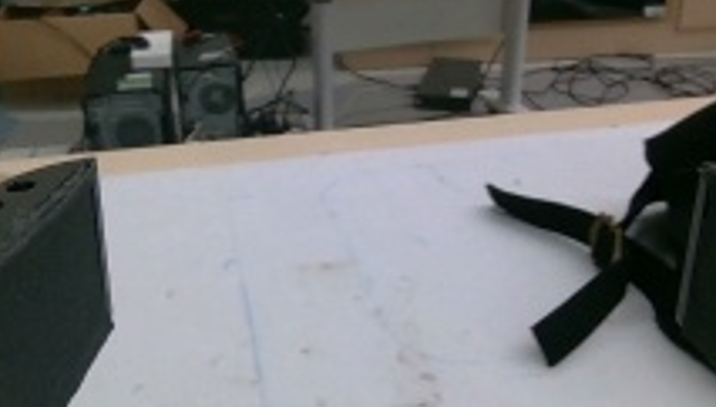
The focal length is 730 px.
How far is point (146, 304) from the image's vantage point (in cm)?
31.9

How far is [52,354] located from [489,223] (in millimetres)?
315

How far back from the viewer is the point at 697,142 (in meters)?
0.314

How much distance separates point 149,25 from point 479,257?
2358 mm

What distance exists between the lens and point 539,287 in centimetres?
32.9

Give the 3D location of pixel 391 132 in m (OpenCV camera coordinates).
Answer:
(0.025, -0.053, 0.542)

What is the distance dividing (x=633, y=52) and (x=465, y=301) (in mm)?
2874

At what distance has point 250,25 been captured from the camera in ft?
9.298

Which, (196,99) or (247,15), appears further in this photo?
(247,15)

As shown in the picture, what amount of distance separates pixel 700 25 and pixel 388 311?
302.1cm

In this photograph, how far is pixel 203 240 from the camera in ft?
1.207

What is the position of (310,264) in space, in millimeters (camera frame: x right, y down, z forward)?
(-22, 28, 348)

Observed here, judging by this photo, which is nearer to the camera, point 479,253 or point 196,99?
point 479,253

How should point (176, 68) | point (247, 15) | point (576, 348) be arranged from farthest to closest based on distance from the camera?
point (247, 15)
point (176, 68)
point (576, 348)

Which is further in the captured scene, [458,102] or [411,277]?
[458,102]

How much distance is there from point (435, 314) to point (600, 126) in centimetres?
28.2

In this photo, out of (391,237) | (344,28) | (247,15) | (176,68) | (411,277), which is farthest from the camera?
(247,15)

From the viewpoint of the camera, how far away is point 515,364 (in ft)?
0.927

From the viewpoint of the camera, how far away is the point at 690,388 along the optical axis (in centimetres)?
27.1

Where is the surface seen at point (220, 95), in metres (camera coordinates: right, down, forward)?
(-0.331, -0.259, 1.728)

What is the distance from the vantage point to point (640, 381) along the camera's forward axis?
274mm

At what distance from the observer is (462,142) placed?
475mm

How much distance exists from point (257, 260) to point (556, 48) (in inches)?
107.32
